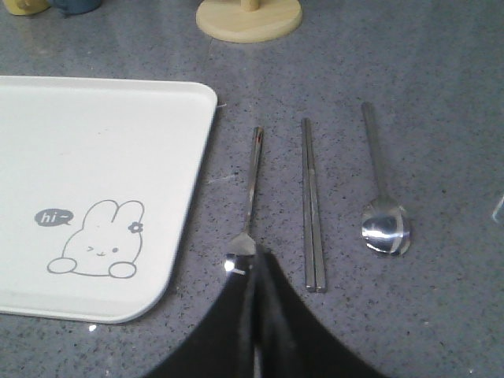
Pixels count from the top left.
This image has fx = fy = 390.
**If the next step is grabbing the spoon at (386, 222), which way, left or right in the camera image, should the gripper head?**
right

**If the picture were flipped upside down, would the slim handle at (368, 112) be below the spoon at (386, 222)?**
yes

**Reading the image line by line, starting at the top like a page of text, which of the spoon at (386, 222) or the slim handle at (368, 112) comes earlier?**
the slim handle

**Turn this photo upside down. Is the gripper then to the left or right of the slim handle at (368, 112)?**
right

